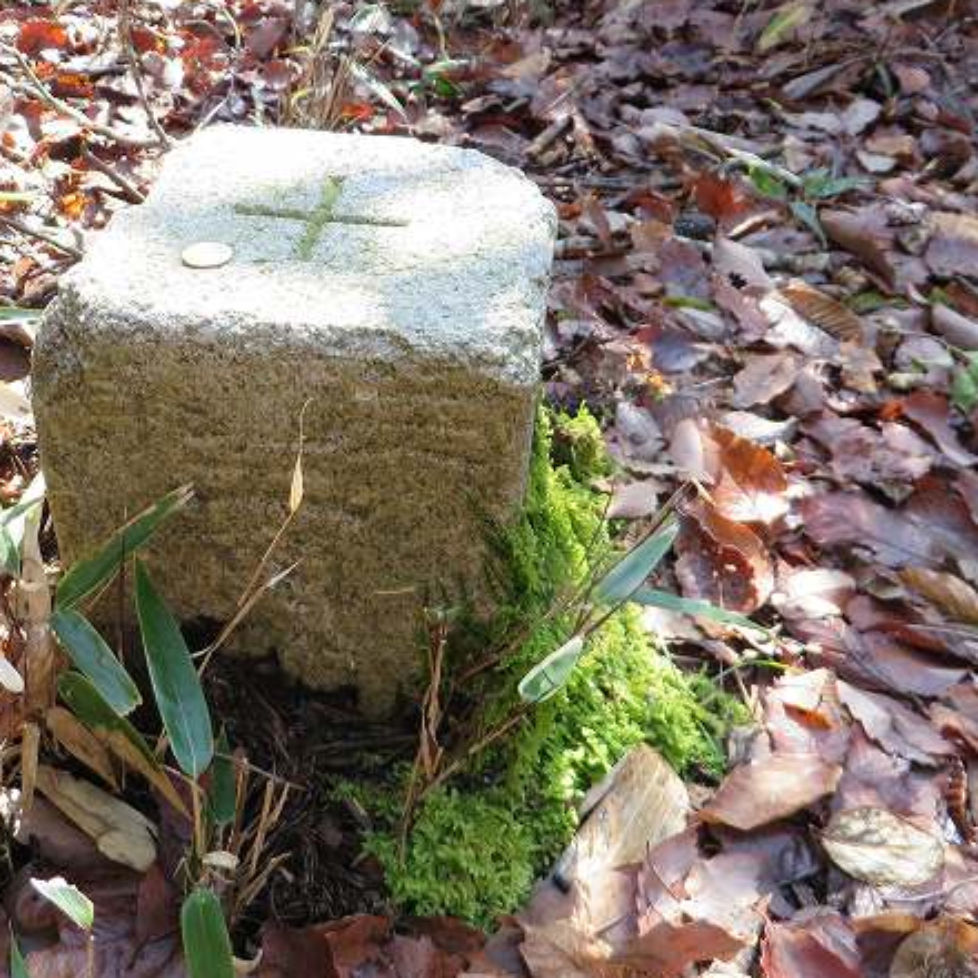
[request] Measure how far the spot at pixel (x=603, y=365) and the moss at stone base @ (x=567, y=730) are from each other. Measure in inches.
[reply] 10.2 in
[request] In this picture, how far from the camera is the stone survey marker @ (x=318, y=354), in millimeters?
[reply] 548 mm
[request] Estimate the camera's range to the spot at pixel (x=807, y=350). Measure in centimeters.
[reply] 88.7 cm
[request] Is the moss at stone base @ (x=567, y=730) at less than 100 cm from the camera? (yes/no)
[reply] Yes
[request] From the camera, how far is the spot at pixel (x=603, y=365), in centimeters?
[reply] 84.7 cm
